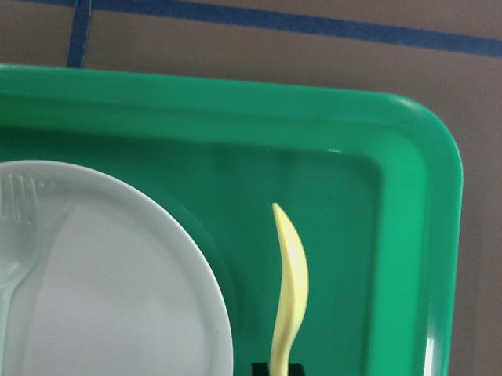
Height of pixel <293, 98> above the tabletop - 3 cm
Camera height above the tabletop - 19 cm
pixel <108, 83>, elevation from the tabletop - 3 cm
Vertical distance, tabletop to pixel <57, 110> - 2 cm
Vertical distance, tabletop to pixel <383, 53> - 0 cm
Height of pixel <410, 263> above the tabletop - 2 cm
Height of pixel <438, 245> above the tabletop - 3 cm
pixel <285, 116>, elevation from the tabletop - 3 cm
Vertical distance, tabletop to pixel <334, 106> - 3 cm
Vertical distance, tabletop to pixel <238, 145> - 0 cm
